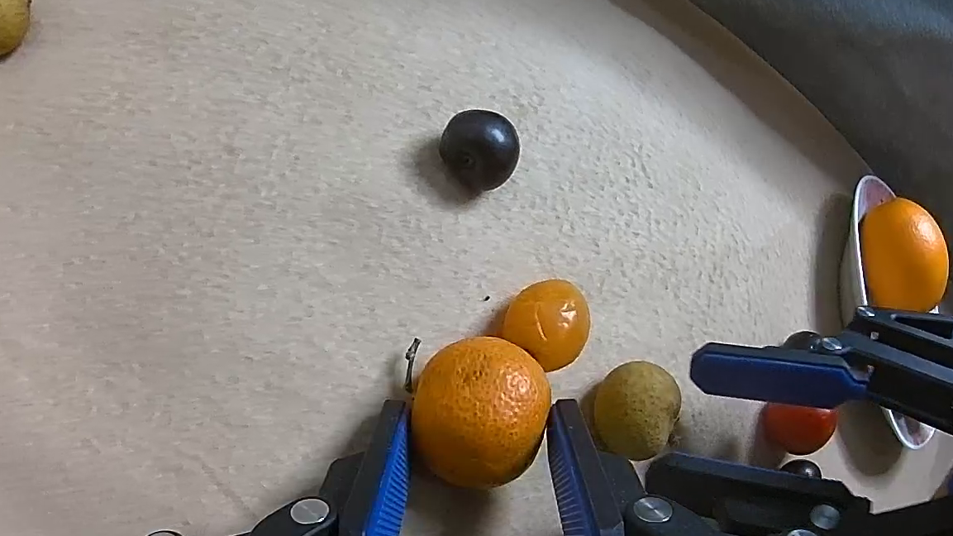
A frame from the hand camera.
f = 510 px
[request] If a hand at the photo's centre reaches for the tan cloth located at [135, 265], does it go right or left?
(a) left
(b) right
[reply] a
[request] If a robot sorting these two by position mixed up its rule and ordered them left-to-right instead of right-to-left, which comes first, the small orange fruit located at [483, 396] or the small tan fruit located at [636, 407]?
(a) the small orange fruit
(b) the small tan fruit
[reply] a
